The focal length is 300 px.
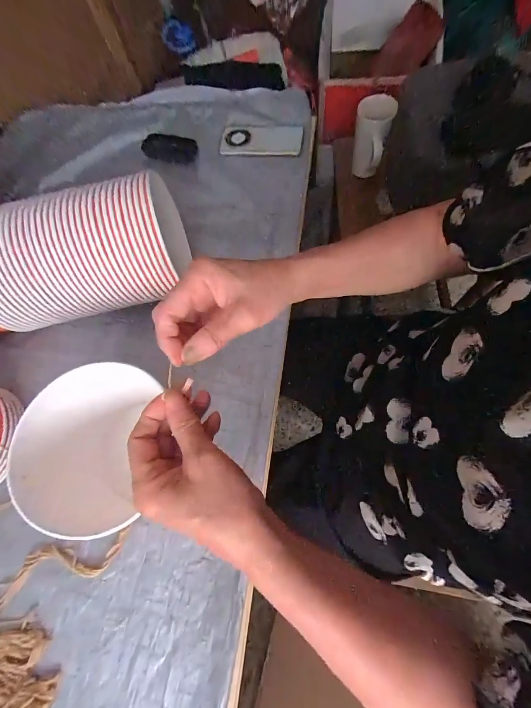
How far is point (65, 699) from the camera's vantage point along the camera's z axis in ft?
1.077

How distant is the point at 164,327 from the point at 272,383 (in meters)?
0.207

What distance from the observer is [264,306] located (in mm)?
247

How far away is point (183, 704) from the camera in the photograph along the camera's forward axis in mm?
318

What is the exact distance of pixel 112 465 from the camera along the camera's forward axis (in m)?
0.338

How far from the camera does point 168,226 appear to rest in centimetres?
48.9

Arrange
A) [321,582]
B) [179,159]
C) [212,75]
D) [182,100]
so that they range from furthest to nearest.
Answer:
[212,75]
[182,100]
[179,159]
[321,582]

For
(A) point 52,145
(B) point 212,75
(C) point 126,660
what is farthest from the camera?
(B) point 212,75

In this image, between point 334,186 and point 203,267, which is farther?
point 334,186

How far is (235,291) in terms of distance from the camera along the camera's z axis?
9.44 inches

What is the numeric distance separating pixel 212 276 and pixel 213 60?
104.8 cm

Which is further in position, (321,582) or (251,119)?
(251,119)

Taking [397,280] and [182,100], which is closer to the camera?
[397,280]

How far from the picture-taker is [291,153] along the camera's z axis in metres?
0.574

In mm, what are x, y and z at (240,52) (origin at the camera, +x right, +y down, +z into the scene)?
(-73, -871, 866)

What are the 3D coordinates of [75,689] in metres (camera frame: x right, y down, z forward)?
(-0.209, 0.369, 0.330)

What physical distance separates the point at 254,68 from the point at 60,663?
52.47 inches

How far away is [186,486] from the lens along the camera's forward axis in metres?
0.210

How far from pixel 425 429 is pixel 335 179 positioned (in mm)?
723

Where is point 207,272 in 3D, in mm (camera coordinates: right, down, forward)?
(-46, -65, 240)

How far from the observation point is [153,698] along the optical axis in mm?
324

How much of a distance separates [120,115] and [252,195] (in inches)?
13.99

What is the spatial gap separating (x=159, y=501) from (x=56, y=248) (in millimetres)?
369
